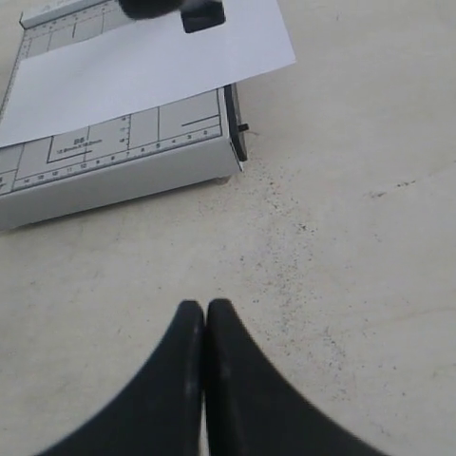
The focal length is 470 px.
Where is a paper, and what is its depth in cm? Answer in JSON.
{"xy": [142, 66], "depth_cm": 33.6}
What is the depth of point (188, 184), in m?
0.305
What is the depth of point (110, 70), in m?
0.346
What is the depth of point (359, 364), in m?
0.209
